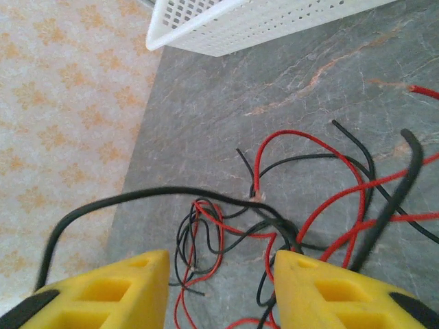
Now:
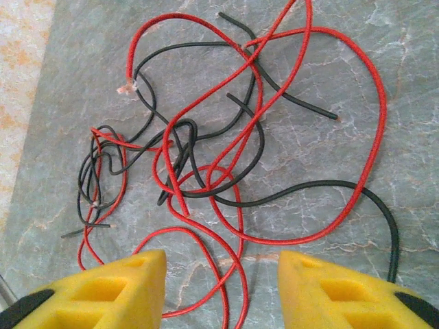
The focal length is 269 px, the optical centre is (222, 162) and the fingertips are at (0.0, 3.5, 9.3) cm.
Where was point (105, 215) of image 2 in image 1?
[199, 279]
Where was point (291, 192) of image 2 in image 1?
out of view
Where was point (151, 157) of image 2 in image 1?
[249, 242]
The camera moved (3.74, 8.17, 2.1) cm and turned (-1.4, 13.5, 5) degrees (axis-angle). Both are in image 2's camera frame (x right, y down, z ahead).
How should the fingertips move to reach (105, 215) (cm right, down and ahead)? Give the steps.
In image 1: (199, 279)
Lens distortion: small
Corrected for the turn = (199, 279) rotated by (1.4, -13.5, -5) degrees = (144, 281)
Disparity in y = 281 - 215 = 66 px
Pixels from centre = 281 - 162 = 119 px
Depth = (focal length · move down - pixels from centre · move ahead) / disparity = (269 · 8.17 - 119 · 2.1) / 66 = (2197.73 - 249.9) / 66 = 1947.83 / 66 = 29.5 cm
Right of the camera = (x - centre x) · depth / focal length = (105 - 222) · 29.5 / 269 = -12.8 cm
Down from the camera = (y - centre y) · depth / focal length = (215 - 162) · 29.5 / 269 = 5.8 cm
Offset = (right, down, depth) - fingertips = (-12.8, 5.8, 29.5) - (0.0, 3.5, 9.3) = (-12.8, 2.3, 20.2) cm
Between the fingers? no
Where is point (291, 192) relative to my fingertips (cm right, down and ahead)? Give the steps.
In image 1: out of view, so can't triangulate
Estimated depth ≈ 16.8 cm
Right of the camera = (x - centre x) · depth / focal length = (291 - 222) · 16.8 / 269 = 4.3 cm
Down from the camera = (y - centre y) · depth / focal length = (192 - 162) · 16.8 / 269 = 1.9 cm
Offset = (right, down, depth) - fingertips = (4.3, 1.9, 16.8) - (0.0, 3.5, 9.3) = (4.3, -1.6, 7.5) cm
Between the fingers? no
